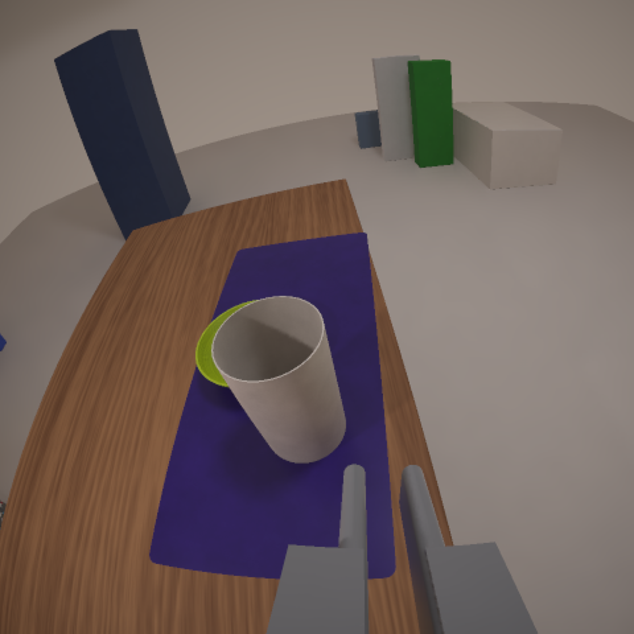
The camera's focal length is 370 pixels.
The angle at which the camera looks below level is 42°.
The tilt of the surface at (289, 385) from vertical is 1°.
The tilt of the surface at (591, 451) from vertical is 90°.
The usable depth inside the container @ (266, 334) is 6 in.
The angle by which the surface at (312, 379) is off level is 89°.
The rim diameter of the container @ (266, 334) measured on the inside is 4 in.
